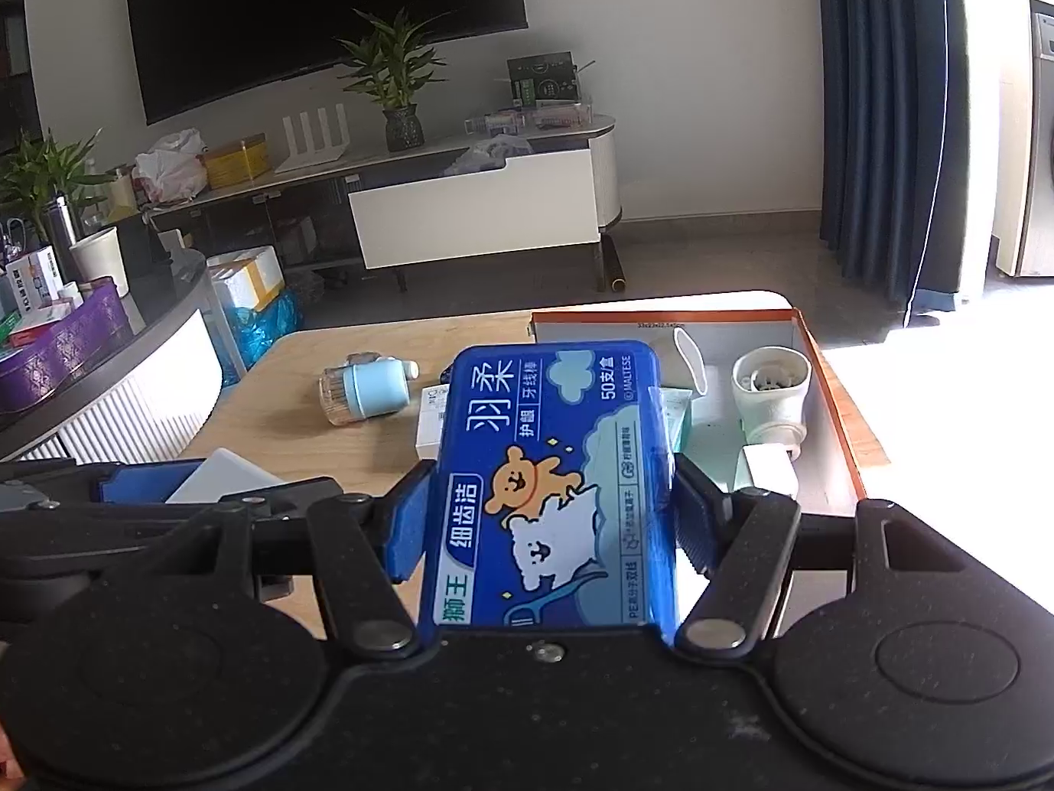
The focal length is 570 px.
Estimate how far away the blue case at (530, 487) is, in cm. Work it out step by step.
True size: about 5.1 cm
Opposite edges: (431, 486), (669, 490)
Apparent size = sqrt((669 - 431)^2 + (490 - 486)^2) = 238 px
Distance from the camera = focal length * true size / apparent size = 570 * 5.1 / 238 = 12.2 cm
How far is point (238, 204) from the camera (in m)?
1.456
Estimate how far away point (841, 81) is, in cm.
131.4
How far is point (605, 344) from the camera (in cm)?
14.3
